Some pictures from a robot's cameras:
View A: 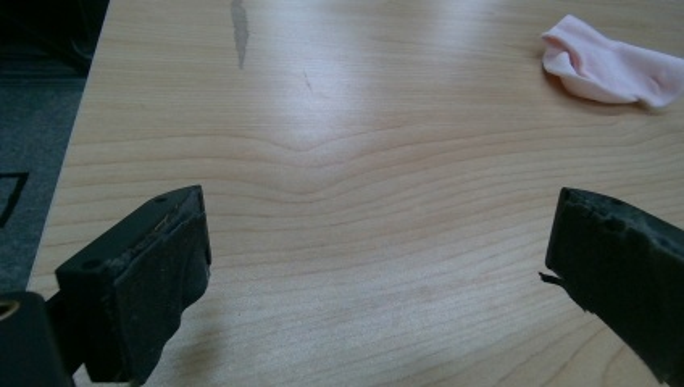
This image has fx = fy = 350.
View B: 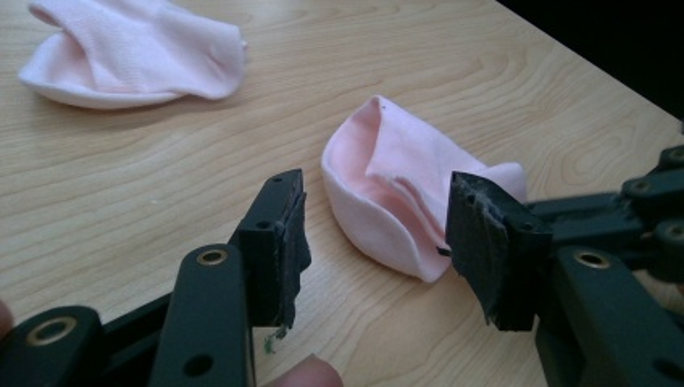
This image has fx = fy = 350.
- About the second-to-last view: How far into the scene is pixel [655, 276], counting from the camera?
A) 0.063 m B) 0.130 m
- A
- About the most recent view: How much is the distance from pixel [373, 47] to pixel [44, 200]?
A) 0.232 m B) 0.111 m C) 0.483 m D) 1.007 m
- A
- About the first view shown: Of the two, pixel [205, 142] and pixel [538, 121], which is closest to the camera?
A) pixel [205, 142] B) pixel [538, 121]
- A
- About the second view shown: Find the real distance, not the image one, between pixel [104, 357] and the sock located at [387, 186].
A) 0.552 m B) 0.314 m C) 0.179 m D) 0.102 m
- D
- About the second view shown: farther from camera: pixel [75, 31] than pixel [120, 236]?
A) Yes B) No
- A
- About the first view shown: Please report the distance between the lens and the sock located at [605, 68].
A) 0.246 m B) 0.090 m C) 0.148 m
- A
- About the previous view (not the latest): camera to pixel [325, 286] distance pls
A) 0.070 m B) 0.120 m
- B
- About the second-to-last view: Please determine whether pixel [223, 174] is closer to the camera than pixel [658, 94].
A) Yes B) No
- A
